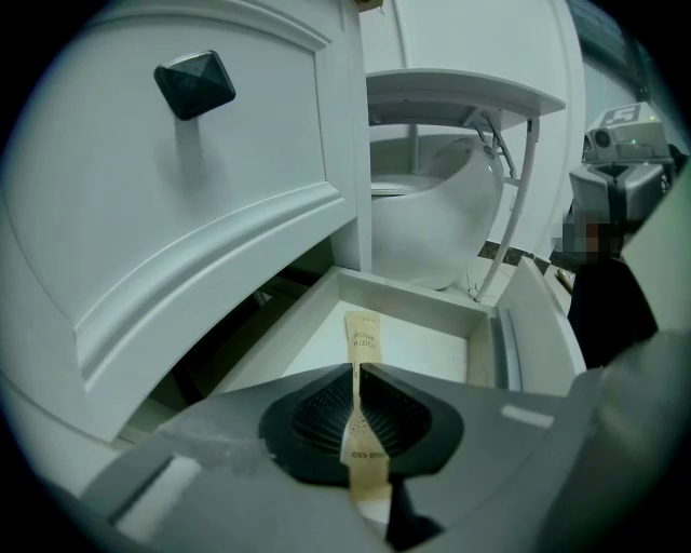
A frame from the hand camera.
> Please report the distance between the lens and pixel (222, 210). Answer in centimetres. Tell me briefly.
It's roughly 6.7 cm from the lens.
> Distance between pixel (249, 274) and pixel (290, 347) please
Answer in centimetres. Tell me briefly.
It comes to 13.2 cm.
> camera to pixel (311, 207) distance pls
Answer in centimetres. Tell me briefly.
Around 11.9 cm.
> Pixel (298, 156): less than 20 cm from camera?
yes
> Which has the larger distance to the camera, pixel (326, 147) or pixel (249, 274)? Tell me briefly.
Farther: pixel (326, 147)
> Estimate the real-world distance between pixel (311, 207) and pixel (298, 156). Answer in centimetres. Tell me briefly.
Roughly 3.9 cm in a straight line.
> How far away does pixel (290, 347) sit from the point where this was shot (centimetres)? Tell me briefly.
Somewhere near 18.3 cm.
